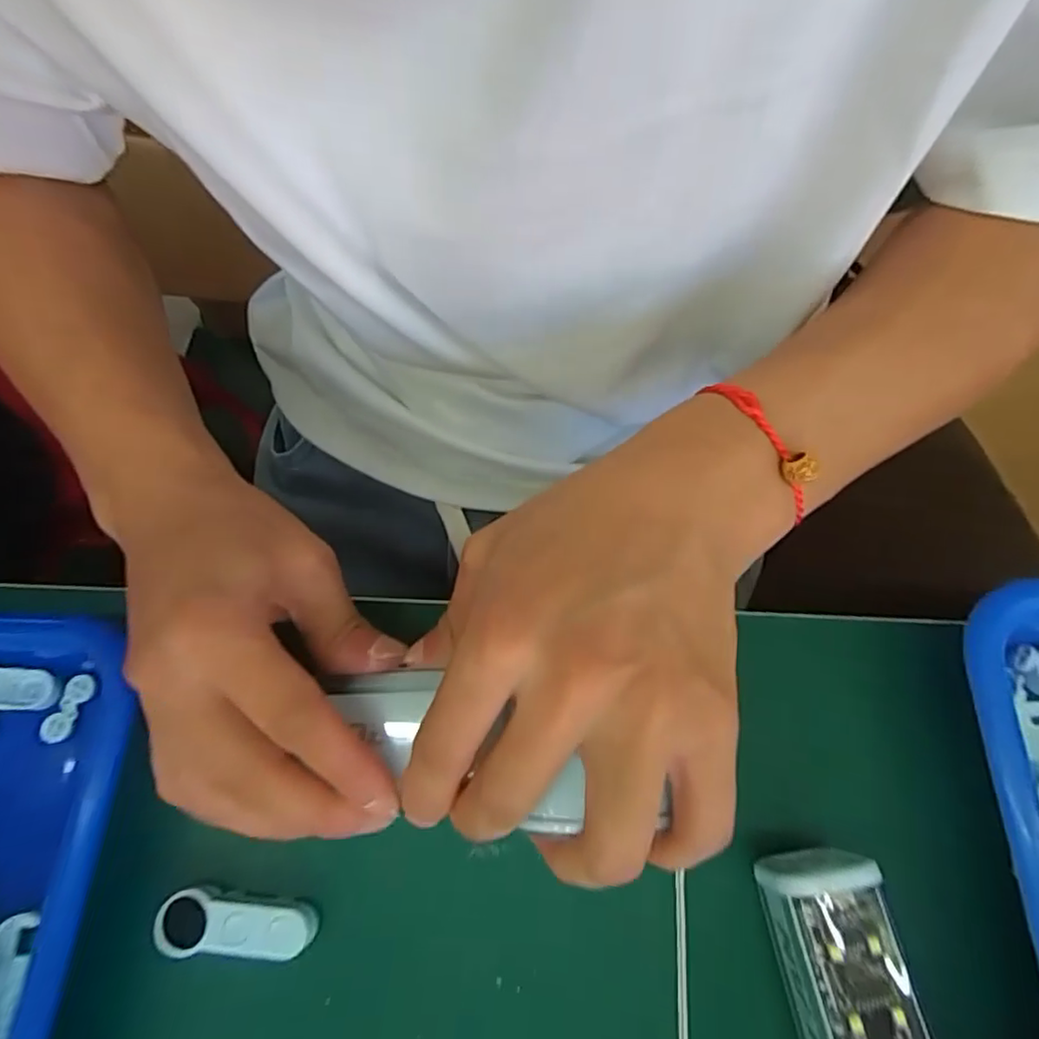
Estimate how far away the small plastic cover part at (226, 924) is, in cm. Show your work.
Edges: (153, 922), (319, 927)
True span ≈ 5.6 cm
Apparent span = √((319 − 153)² + (927 − 922)²) = 166 px
Focal length ≈ 600 px
Distance from the camera = focal length × true span / apparent span = 600 × 5.6 / 166 = 20.2 cm
